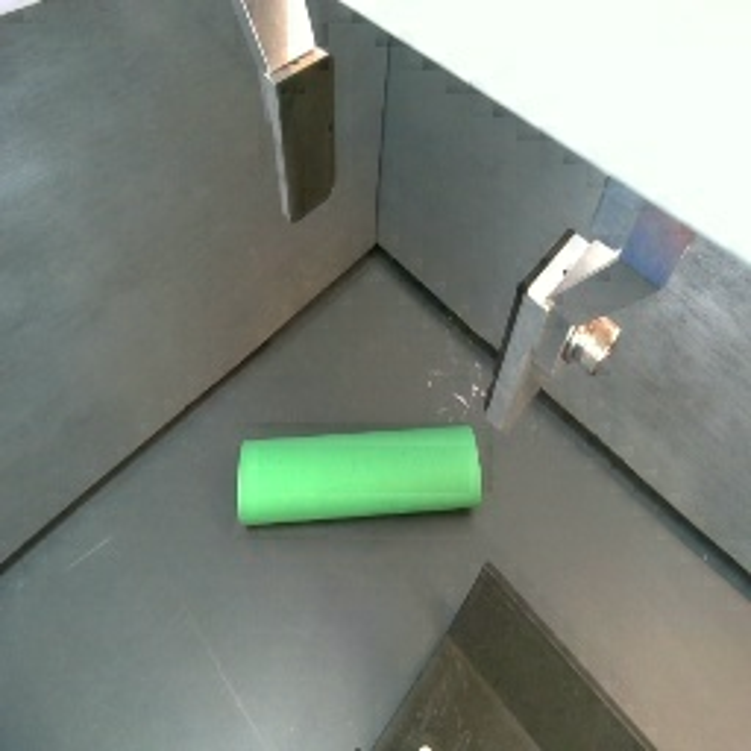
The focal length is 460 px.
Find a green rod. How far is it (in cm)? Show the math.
Position in the image: (359, 476)
Edge pixels: (238, 484), (478, 467)
Size in the image = √((478 − 238)² + (484 − 467)²) = 241 px
Actual size ≈ 14.8 cm
Depth = focal length × actual size ÷ size in the image = 460 × 14.8 ÷ 241 = 28.2 cm
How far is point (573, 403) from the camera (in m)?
0.326
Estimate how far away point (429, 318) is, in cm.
38.3
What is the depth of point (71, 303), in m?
0.293
